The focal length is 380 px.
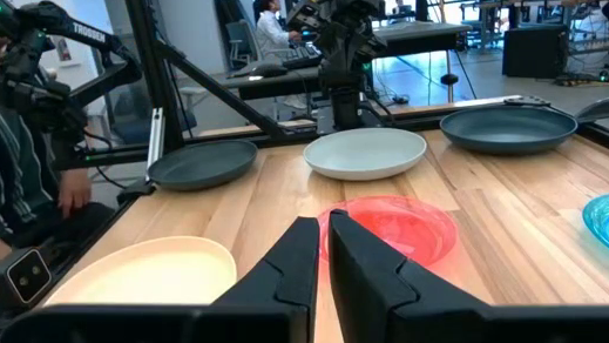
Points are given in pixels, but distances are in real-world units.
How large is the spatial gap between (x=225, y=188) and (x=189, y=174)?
0.10 meters

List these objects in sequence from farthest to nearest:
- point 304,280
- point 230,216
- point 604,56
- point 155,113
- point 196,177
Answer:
point 604,56
point 155,113
point 196,177
point 230,216
point 304,280

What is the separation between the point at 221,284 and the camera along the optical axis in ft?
1.23

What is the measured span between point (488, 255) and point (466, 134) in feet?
1.11

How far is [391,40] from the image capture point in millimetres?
1149

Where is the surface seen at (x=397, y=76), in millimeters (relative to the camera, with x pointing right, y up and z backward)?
(885, 907, -3643)

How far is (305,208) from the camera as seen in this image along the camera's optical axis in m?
0.51

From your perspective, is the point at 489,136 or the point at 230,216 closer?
the point at 230,216

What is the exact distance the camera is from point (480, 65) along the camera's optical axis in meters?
5.21

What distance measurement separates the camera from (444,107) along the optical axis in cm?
83.9

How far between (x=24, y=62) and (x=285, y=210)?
1.956 ft

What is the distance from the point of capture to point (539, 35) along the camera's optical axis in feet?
13.76

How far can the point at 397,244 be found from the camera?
0.41 m

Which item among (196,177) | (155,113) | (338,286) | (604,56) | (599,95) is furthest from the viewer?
(604,56)

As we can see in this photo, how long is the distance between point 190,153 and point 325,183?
0.30m

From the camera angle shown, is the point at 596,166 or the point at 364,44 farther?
the point at 364,44

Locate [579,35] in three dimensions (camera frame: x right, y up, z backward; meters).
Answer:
(3.189, 1.577, -4.439)

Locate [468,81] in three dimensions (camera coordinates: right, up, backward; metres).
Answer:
(1.850, 1.015, -4.305)

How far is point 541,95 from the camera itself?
3.73 metres

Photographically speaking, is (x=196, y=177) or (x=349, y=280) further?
(x=196, y=177)

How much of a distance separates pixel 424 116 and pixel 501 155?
22.6 cm

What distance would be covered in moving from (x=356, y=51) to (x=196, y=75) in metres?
0.31

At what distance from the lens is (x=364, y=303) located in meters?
0.07
